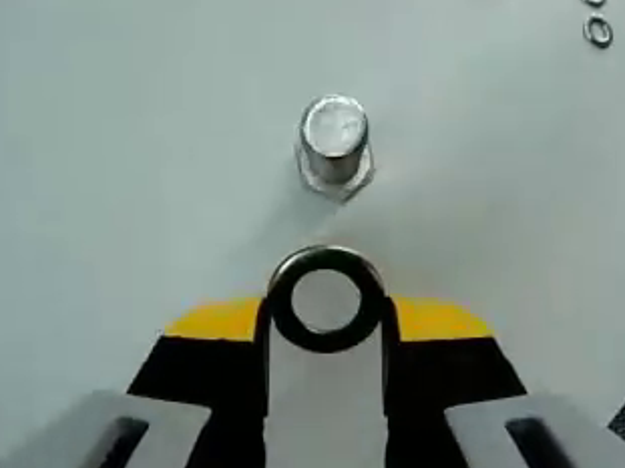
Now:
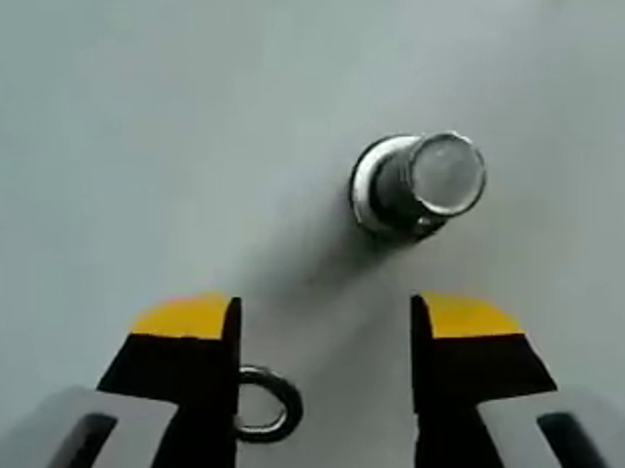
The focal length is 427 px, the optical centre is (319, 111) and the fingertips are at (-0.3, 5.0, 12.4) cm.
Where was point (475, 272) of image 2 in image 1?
[438, 272]
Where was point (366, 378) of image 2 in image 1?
[338, 373]
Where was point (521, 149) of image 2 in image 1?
[462, 142]
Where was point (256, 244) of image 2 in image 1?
[236, 244]
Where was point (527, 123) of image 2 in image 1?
[462, 112]
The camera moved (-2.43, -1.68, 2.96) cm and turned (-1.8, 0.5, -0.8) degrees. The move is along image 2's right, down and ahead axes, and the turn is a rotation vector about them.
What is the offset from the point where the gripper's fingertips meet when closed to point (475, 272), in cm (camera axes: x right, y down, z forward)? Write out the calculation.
Match in image 1: (438, 272)
Lens distortion: too large to triangulate
Depth by eye: about 14.4 cm
Right of the camera: about 5.8 cm
Down from the camera: about 6.0 cm
From the fingertips = (right, down, depth) - fingertips = (5.8, 6.0, 14.4) - (-0.3, 5.0, 12.4) = (6.1, 1.0, 2.0) cm
Would closing now pinch that exact spot? no
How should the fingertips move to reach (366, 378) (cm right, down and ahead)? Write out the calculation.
Match in image 1: (338, 373)
Lens distortion: too large to triangulate
Depth by eye: about 13.6 cm
Right of the camera: about 1.8 cm
Down from the camera: about 9.9 cm
From the fingertips = (right, down, depth) - fingertips = (1.8, 9.9, 13.6) - (-0.3, 5.0, 12.4) = (2.1, 4.9, 1.2) cm
Would closing now pinch that exact spot? no
